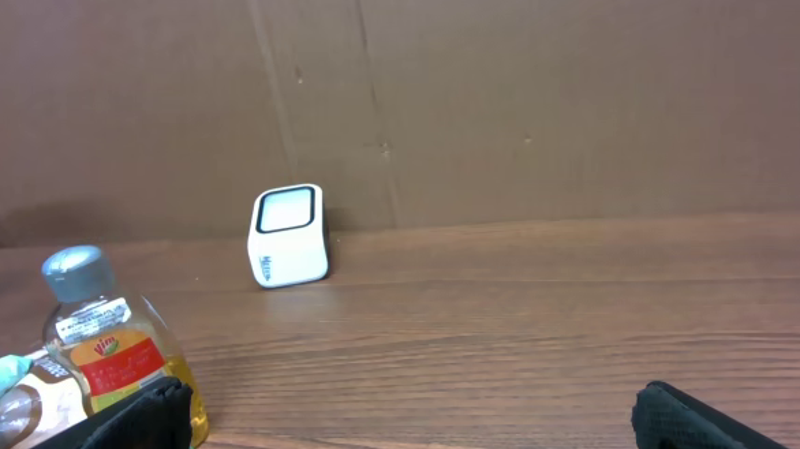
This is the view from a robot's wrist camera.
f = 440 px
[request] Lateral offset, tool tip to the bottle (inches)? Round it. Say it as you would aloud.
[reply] left by eight inches
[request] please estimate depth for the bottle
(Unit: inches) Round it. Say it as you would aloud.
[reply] eleven inches
